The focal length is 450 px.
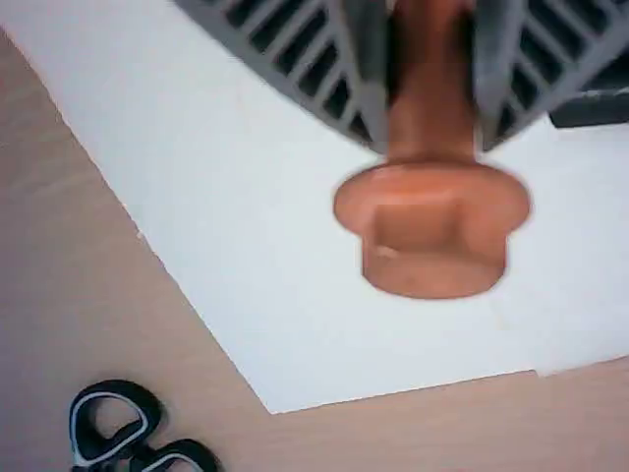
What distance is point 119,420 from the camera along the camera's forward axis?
209 mm

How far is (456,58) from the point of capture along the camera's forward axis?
8.3 centimetres

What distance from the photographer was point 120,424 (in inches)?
8.24

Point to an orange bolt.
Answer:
(432, 225)

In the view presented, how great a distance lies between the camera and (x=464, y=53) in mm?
84

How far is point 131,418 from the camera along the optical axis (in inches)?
8.29

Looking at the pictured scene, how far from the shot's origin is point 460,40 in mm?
84
